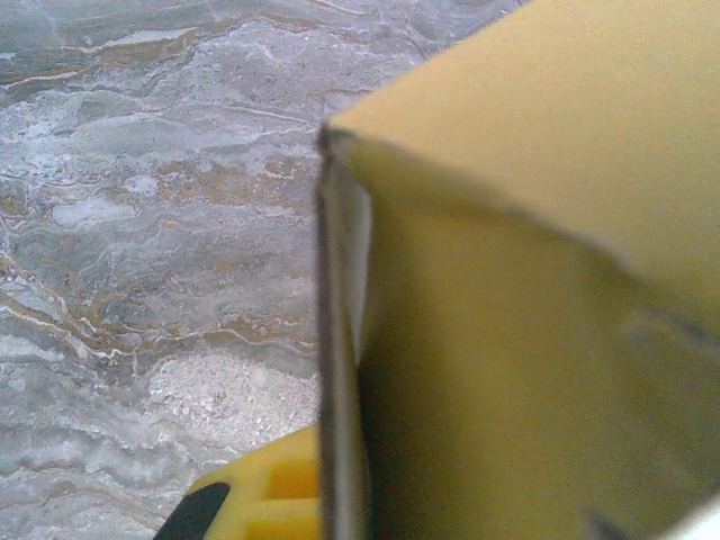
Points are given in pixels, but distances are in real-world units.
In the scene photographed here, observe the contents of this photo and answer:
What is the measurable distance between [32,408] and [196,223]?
12.8 centimetres

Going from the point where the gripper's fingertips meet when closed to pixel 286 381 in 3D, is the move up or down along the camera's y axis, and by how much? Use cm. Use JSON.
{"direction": "down", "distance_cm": 3.9}

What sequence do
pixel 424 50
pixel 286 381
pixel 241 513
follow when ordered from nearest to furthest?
pixel 241 513
pixel 286 381
pixel 424 50

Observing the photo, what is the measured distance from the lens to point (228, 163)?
0.29 m

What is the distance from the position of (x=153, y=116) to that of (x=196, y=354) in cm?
14.6

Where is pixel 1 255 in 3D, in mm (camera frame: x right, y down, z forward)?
(-180, -7, 215)

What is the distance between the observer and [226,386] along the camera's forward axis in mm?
270

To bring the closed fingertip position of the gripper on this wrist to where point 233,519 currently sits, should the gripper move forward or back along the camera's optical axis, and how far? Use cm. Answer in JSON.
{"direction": "back", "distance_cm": 3.7}

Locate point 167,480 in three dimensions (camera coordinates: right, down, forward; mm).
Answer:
(-111, 118, 245)

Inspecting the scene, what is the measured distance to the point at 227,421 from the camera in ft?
0.88

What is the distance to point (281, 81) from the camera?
1.047ft

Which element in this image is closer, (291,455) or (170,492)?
(291,455)

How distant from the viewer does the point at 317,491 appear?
0.07 m

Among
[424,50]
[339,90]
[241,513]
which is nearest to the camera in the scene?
[241,513]

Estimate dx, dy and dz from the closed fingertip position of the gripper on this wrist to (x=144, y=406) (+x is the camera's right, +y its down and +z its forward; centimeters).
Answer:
(-12.4, 4.1, 15.0)

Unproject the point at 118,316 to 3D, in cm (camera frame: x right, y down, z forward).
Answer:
(-13.6, 2.5, 24.1)

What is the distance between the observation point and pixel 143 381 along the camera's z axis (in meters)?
0.24

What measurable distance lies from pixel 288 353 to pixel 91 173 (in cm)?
15.8

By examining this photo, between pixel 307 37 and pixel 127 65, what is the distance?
136 millimetres

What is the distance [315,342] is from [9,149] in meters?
0.20

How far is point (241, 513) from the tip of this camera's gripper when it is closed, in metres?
0.04

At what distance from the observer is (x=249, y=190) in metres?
0.29

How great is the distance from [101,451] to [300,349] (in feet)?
0.41

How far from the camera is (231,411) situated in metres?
0.27

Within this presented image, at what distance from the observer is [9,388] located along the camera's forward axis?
0.21 meters

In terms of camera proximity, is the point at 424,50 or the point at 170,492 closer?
the point at 170,492

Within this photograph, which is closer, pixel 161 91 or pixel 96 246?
pixel 96 246
